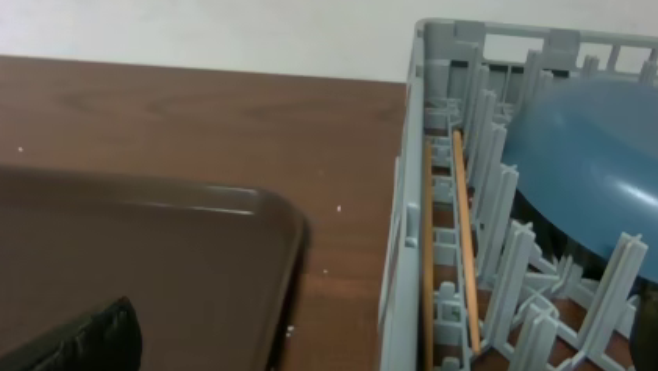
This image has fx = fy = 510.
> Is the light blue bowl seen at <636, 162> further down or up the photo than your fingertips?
Up
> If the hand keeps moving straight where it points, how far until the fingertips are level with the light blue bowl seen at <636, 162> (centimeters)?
17.9 cm
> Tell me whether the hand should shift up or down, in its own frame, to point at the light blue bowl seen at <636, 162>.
Down
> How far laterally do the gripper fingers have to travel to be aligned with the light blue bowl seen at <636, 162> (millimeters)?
Right by 143 mm
